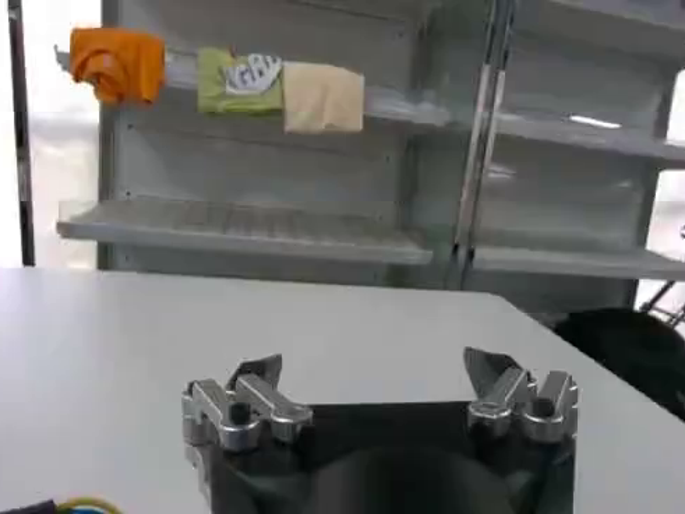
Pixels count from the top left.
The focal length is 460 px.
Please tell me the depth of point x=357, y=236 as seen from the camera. 130.2cm
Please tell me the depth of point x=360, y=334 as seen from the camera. 49.6cm
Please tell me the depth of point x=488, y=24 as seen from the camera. 101.8cm
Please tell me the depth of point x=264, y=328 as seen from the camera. 47.8cm
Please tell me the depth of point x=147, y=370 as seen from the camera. 37.4cm
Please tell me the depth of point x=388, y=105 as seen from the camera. 114.1cm
